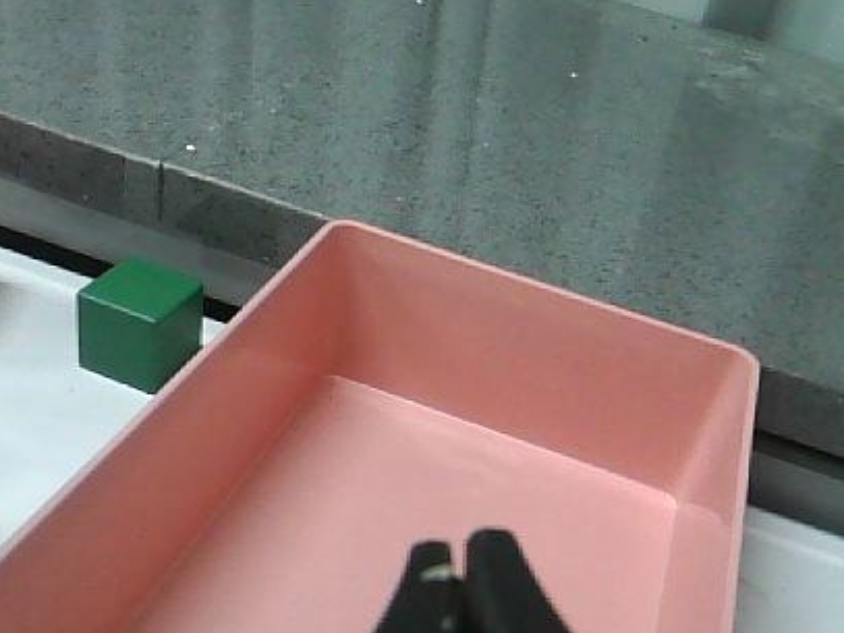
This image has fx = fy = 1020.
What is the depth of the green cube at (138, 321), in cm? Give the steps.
Actual size ≈ 6.7 cm
Opposite edges: (119, 380), (157, 265)
Size in the image = sqrt((157 - 119)^2 + (380 - 265)^2) = 121 px
Depth = focal length * actual size / size in the image = 1020 * 6.7 / 121 = 56.5 cm
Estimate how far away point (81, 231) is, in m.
0.63
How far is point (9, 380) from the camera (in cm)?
55.4
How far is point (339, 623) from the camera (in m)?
0.45
